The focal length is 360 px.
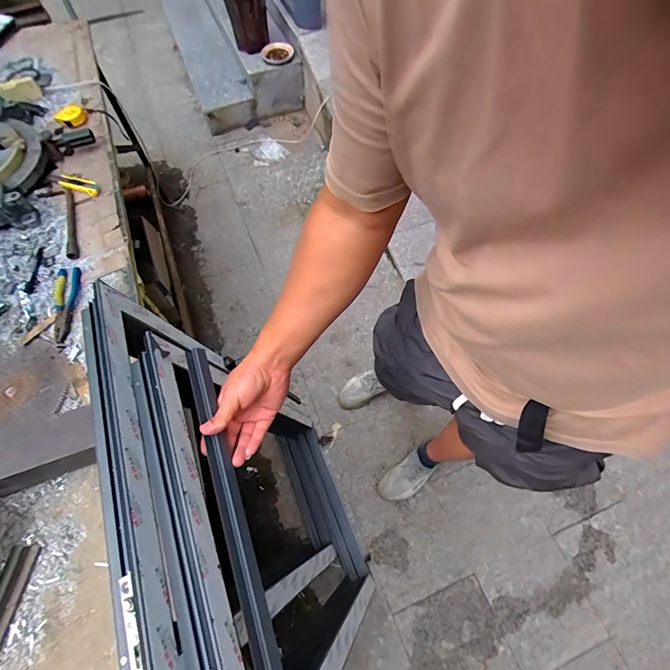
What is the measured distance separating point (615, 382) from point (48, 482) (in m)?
0.89

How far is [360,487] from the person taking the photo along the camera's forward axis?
1.29 m

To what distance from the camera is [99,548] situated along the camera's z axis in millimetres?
625

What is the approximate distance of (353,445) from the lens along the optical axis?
4.453 feet

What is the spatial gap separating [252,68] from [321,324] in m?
2.24

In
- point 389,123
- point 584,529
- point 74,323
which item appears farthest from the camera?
point 584,529

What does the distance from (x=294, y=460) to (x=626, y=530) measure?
113.6cm

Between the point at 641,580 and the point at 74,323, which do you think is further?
the point at 641,580

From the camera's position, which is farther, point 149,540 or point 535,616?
point 535,616

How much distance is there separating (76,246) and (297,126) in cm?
171.2

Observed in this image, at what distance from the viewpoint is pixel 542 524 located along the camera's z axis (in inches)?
48.31

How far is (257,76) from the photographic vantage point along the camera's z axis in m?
2.11

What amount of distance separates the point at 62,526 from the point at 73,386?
0.26 metres

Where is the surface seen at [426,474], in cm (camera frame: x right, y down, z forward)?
(31.4, 47.9, 124.7)

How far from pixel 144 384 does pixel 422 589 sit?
3.628ft

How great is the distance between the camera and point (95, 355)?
0.59m

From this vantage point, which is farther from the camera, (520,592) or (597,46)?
(520,592)

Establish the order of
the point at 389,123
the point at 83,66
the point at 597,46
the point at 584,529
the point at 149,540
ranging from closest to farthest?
the point at 597,46
the point at 389,123
the point at 149,540
the point at 584,529
the point at 83,66

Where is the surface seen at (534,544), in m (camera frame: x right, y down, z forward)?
(0.659, 0.691, 1.203)

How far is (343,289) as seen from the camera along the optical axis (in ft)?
1.54

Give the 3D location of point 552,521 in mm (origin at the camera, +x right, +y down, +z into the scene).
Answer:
(732, 629, 1227)

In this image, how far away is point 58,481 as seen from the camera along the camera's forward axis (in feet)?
2.24

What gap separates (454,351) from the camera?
1.879ft
